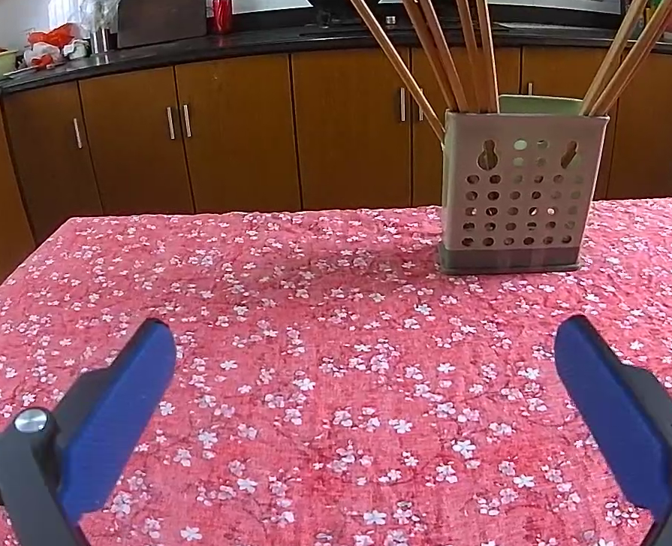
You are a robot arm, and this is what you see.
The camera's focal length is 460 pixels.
How far back from the lens is the red floral cloth seen at (339, 381)?
About 300 mm
Which lies at a shorter distance from the camera: the grey perforated utensil holder seen at (522, 191) or the dark counter seen at (219, 43)?
The grey perforated utensil holder
How far does the spot at (104, 532) lie from the point of view of this shot?
About 198 mm
How much further from the camera does the spot at (1, 38) appear to be than the spot at (87, 108)?
About 327 mm
Where along the depth axis is the spot at (528, 331), counting from the camera?
About 324 mm
Camera-to-spot at (404, 402) range?
About 280 mm
From the camera, how far is the spot at (640, 223)?
About 446 mm
